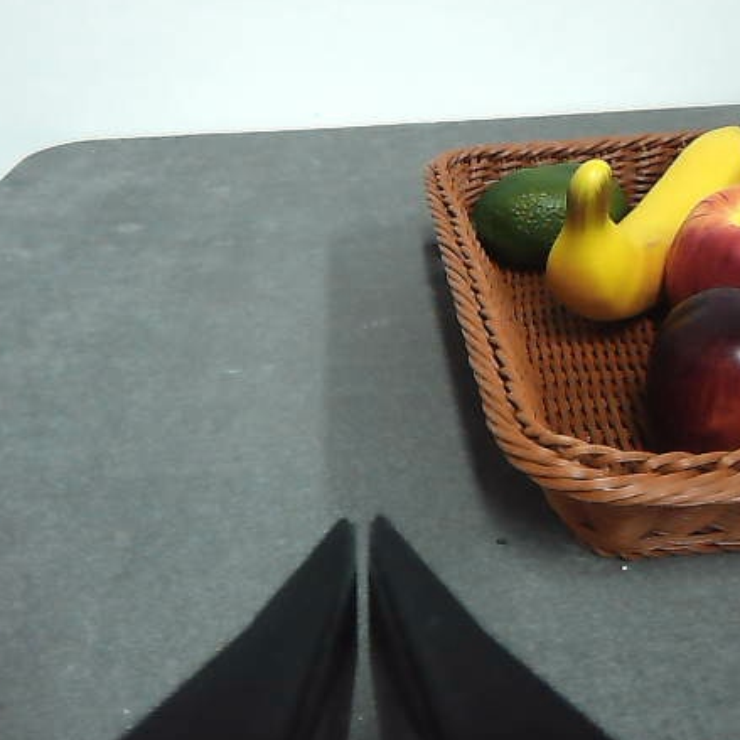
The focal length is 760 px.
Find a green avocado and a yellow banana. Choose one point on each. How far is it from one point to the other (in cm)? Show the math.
Green avocado: at (535, 208), depth ~ 40.0 cm
Yellow banana: at (638, 223), depth ~ 36.1 cm
Gap in the image plane ~ 4.2 cm
Depth gap = 40.0 - 36.1 = 3.9 cm
Straight-line distance = sqrt(gap in the image plane**2 + depth gap**2) = sqrt(4.2**2 + 3.9**2) = 5.7 cm
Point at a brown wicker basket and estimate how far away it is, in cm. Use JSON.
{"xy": [604, 466], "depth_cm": 21.6}
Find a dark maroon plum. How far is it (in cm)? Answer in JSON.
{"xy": [734, 368], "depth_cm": 25.6}
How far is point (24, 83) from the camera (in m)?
0.670
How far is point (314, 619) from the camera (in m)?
0.089
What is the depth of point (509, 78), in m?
0.688
